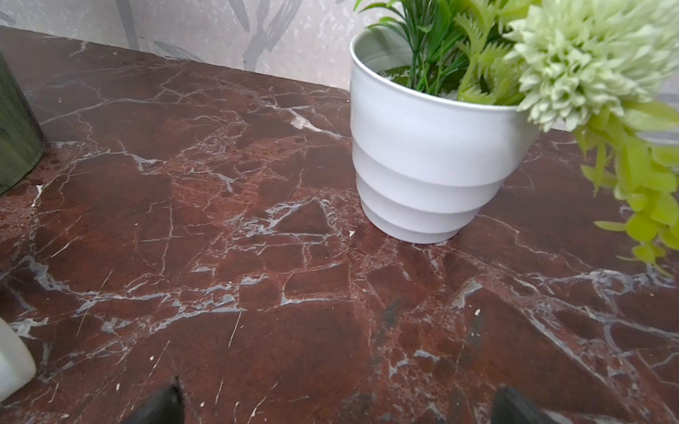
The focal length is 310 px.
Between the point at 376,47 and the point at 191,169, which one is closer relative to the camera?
the point at 376,47

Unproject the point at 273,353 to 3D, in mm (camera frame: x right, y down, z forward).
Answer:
(-38, 77, 179)

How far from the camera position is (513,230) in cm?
26.3

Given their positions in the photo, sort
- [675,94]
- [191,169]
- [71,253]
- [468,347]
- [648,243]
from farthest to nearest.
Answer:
1. [675,94]
2. [191,169]
3. [71,253]
4. [468,347]
5. [648,243]

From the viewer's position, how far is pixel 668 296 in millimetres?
228

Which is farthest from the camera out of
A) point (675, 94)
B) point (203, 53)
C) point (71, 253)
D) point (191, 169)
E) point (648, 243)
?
point (203, 53)

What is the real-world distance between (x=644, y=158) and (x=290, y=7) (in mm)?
408

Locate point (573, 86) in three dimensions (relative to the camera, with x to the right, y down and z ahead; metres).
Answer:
(0.090, -0.045, 0.124)

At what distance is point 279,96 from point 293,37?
0.094m

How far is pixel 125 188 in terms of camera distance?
0.868 ft

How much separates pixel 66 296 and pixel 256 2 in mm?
389

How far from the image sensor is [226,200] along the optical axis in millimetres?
263

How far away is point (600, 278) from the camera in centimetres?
23.5

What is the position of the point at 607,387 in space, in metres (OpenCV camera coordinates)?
(0.153, 0.094, 0.180)

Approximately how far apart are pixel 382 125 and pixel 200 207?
0.535 feet

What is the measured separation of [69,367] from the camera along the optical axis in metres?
0.165

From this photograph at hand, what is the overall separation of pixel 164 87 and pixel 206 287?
0.303 metres

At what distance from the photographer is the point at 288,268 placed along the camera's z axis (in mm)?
220

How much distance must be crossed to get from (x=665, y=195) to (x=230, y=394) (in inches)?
8.68

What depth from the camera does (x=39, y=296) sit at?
0.192 metres

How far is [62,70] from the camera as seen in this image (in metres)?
0.411

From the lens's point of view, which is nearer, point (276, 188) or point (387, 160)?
point (387, 160)

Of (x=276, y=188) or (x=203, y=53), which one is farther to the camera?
(x=203, y=53)
